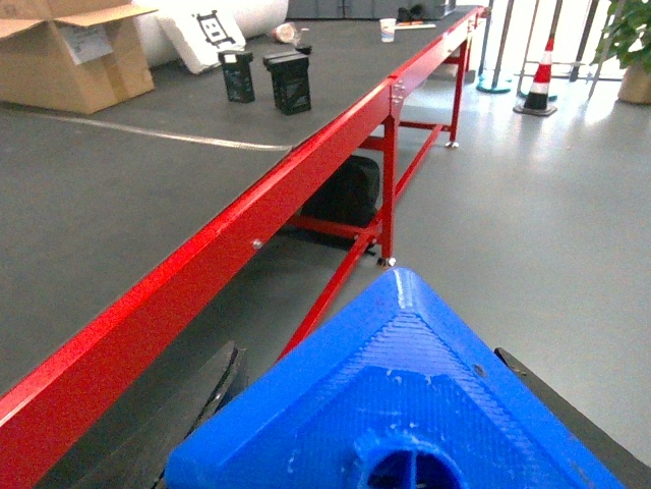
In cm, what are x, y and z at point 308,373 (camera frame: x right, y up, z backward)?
(-0.4, -1.9, -6.7)

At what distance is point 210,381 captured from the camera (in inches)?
3.25

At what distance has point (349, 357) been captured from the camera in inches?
2.57

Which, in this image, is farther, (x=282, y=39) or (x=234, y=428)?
(x=282, y=39)

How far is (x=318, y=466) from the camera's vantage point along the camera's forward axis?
6.3 cm

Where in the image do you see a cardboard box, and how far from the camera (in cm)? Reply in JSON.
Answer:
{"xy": [66, 56], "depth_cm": 109.3}

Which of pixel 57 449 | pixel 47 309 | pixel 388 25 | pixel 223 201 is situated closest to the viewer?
pixel 57 449

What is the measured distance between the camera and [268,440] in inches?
2.47

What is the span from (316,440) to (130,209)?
2.510 feet

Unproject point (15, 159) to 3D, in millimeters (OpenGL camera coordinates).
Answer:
(-729, 221, -943)

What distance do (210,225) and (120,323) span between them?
0.722ft

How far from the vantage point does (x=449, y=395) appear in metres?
0.06

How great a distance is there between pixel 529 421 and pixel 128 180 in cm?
89.8

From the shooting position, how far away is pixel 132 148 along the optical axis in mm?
958

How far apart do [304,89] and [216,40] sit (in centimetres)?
72.2

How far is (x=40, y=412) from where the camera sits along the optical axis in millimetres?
428

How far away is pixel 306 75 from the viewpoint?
3.423 feet

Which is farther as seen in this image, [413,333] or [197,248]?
[197,248]
